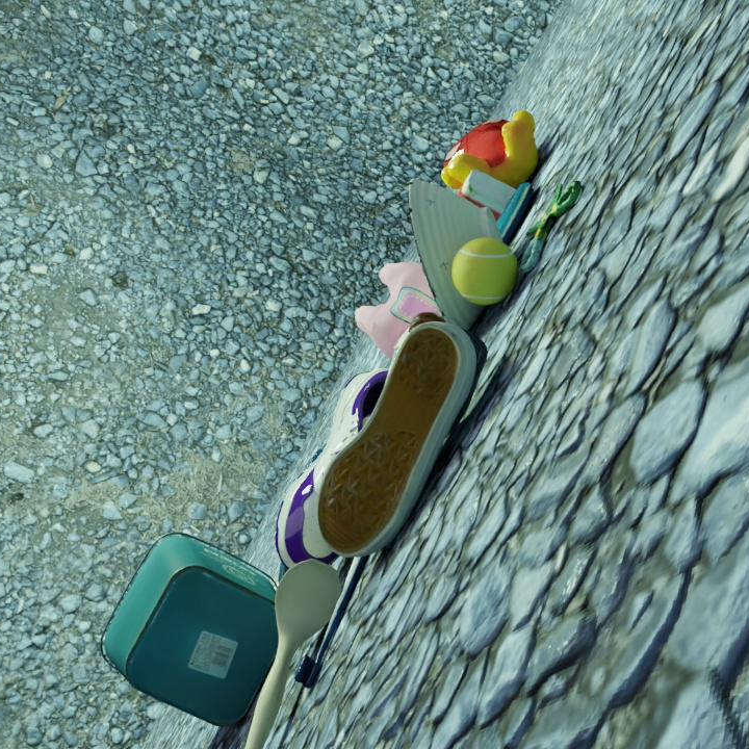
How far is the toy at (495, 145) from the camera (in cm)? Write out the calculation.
Edges: (445, 160), (537, 160)
True size parallel to the image plane ≈ 12.9 cm
Apparent size = 537 - 445 = 92 px
Focal length ≈ 950 px
Distance from the camera = focal length · true size / apparent size = 950 · 12.9 / 92 = 133.2 cm
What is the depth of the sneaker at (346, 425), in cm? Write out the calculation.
Edges: (355, 376), (306, 561)
True size parallel to the image plane ≈ 19.9 cm
Apparent size = √((355 - 306)² + (561 - 376)²) = 191 px
Distance from the camera = focal length · true size / apparent size = 950 · 19.9 / 191 = 99.0 cm
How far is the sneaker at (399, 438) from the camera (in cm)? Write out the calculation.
Edges: (463, 330), (332, 551)
True size parallel to the image plane ≈ 22.1 cm
Apparent size = √((463 - 332)² + (551 - 330)²) = 257 px
Distance from the camera = focal length · true size / apparent size = 950 · 22.1 / 257 = 81.7 cm
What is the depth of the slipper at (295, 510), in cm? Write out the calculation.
Edges: (312, 460), (313, 558)
True size parallel to the image plane ≈ 12.9 cm
Apparent size = √((313 - 312)² + (558 - 460)²) = 98 px
Distance from the camera = focal length · true size / apparent size = 950 · 12.9 / 98 = 125.1 cm
